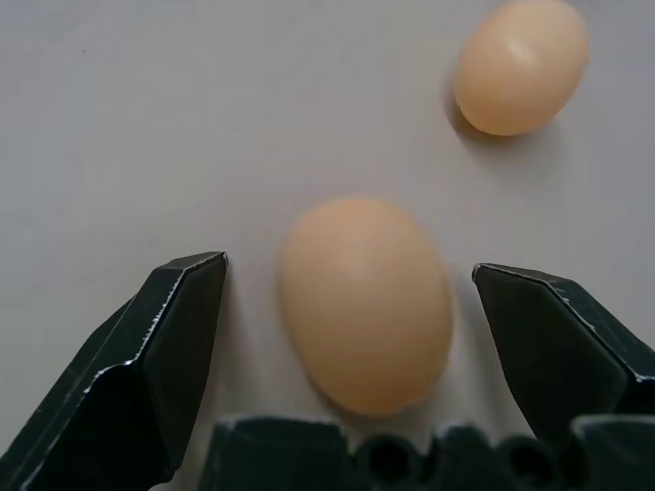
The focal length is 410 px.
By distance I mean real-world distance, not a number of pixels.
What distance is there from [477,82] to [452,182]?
31mm

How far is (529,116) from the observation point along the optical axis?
0.120 meters

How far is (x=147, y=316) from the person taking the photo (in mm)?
64

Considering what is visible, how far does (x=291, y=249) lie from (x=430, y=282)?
0.031 meters

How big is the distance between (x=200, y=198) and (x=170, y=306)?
0.051 m

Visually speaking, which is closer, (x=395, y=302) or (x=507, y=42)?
(x=395, y=302)

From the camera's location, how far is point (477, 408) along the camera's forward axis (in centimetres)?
9.8

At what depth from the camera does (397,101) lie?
13.9 centimetres

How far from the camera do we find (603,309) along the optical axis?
6.7 cm

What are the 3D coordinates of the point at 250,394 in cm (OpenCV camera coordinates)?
(-1.7, 3.6, 9.6)

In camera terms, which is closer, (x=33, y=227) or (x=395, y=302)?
(x=395, y=302)

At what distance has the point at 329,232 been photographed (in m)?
0.086

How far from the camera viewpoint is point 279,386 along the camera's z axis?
0.097 metres

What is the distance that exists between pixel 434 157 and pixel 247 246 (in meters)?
0.069

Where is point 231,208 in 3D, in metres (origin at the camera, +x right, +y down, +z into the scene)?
(-0.025, -0.010, 0.112)

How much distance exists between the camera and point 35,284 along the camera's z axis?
3.79 inches

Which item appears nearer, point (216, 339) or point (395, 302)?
point (395, 302)

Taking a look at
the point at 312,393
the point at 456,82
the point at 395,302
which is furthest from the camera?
the point at 456,82

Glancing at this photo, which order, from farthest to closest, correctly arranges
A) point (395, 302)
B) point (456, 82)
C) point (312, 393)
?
1. point (456, 82)
2. point (312, 393)
3. point (395, 302)

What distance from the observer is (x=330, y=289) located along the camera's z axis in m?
0.079

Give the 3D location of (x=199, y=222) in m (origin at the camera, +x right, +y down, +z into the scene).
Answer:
(-0.033, -0.006, 0.109)

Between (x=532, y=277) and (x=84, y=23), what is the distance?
148 mm

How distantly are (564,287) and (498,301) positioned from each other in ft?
0.061
